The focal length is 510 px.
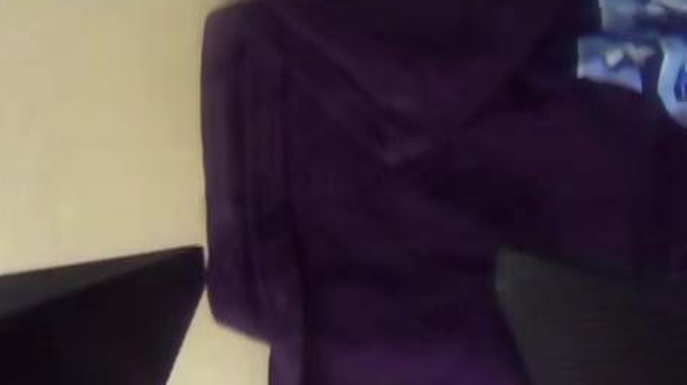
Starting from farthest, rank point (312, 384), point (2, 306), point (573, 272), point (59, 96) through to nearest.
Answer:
point (59, 96), point (312, 384), point (573, 272), point (2, 306)

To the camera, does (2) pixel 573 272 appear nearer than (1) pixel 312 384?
Yes

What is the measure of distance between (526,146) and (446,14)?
0.108m

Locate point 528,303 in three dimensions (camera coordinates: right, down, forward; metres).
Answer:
(0.037, 0.023, 0.096)

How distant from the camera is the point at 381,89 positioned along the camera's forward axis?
317 millimetres

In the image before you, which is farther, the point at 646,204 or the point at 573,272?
the point at 646,204

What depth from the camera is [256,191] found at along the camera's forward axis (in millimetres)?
301

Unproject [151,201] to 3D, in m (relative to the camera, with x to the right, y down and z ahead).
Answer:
(-0.121, 0.008, 0.307)

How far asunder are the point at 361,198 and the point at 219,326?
0.113 meters

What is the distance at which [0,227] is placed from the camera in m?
0.302

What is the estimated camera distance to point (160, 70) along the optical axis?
1.085 feet

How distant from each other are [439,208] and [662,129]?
168mm

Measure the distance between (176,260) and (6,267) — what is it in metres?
0.286

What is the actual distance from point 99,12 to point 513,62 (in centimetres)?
31.0

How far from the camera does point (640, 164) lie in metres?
0.295

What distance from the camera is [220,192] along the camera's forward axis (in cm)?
30.2

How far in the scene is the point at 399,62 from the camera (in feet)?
1.057

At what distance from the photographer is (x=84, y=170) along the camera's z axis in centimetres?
31.2

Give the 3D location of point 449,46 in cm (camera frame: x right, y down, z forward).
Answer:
(7.1, -9.7, 32.4)

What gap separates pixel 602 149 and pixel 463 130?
0.310 ft

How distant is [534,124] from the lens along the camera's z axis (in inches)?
12.09

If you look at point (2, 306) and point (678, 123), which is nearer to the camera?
point (2, 306)

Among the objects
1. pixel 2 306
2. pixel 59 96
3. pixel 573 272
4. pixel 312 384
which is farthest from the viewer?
pixel 59 96
